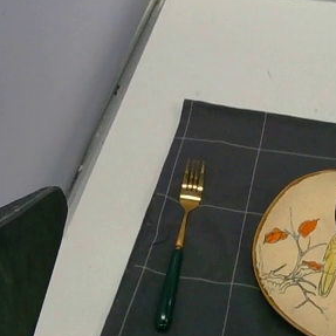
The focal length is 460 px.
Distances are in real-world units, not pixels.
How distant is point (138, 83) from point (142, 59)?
0.052m

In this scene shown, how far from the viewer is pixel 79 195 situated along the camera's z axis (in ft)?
1.851

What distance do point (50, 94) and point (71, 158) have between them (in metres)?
0.101

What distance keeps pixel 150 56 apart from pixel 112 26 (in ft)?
0.229

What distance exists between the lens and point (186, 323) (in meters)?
0.451

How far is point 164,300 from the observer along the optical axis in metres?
0.460

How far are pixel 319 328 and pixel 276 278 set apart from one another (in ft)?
0.201

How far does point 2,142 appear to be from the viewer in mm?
454

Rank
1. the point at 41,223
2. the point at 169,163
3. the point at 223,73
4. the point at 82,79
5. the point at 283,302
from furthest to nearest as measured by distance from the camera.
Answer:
the point at 223,73
the point at 82,79
the point at 169,163
the point at 283,302
the point at 41,223

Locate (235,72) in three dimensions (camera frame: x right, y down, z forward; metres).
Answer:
(0.097, -0.137, 0.643)

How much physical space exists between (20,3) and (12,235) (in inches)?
15.03

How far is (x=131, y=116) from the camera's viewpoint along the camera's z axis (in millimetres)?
617

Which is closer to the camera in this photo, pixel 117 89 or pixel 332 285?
pixel 332 285

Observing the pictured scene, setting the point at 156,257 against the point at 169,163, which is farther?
the point at 169,163

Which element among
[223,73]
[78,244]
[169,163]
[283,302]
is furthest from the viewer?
[223,73]

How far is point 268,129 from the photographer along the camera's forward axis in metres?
0.572

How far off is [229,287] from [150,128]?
23.6 centimetres

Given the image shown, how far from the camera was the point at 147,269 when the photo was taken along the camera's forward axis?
484 mm

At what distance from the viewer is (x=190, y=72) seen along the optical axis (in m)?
0.653

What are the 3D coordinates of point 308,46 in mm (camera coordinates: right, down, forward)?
(210, -183, 660)

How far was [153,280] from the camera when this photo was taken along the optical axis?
1.571ft

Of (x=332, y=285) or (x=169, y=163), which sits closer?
(x=332, y=285)

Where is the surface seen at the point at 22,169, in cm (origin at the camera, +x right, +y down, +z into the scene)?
(-15.0, 0.1, 49.7)
